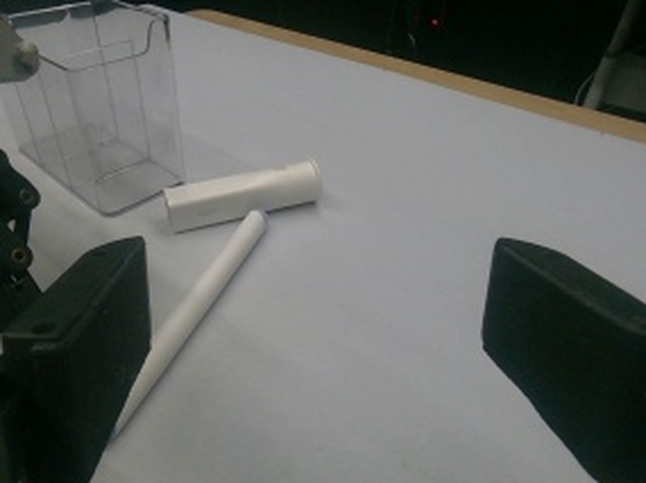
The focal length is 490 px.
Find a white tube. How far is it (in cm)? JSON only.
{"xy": [207, 202], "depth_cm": 27.0}
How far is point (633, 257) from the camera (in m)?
0.259
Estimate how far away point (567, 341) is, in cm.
7.5
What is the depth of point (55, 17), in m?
0.299
